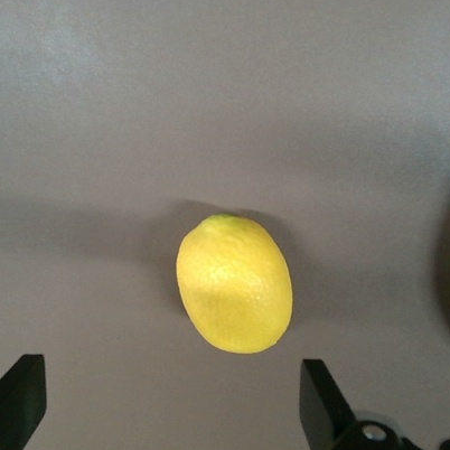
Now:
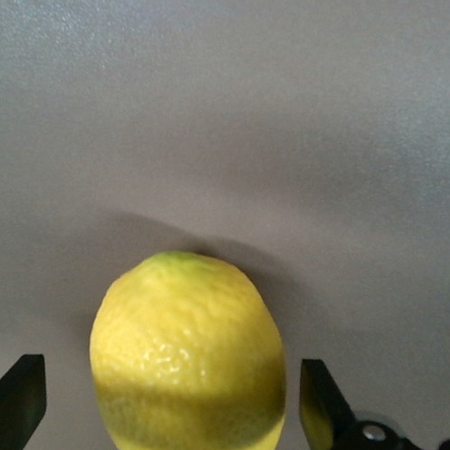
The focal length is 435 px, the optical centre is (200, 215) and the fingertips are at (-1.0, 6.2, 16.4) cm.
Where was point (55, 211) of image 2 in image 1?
[134, 204]
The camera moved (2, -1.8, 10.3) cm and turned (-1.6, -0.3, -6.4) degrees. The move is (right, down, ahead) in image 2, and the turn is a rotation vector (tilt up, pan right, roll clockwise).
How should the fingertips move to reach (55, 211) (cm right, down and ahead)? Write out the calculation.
Same point in image 1: (134, 204)
Lens distortion: small
Without the rotation = (134, 204) rotated by (1.6, 0.3, 6.4) degrees = (139, 185)
Shift in x = 139 − 55 = 84 px
Pixels from centre = 139 − 200 = -61 px
Depth = (focal length × move right − pixels from centre × move ahead) ÷ shift = (435 × 2 − (-61) × 10.3) ÷ 84 = (870 − (-628.3)) ÷ 84 = 1498.3 ÷ 84 = 17.8 cm
Right of the camera = (x − centre x) × depth ÷ focal length = (55 − 200) × 17.8 ÷ 435 = -5.9 cm
Down from the camera = (y − centre y) × depth ÷ focal length = (211 − 215) × 17.8 ÷ 435 = -0.2 cm
Offset = (right, down, depth) − fingertips = (-5.9, -0.2, 17.8) − (-1.0, 6.2, 16.4) = (-4.9, -6.4, 1.4) cm
Between the fingers? no
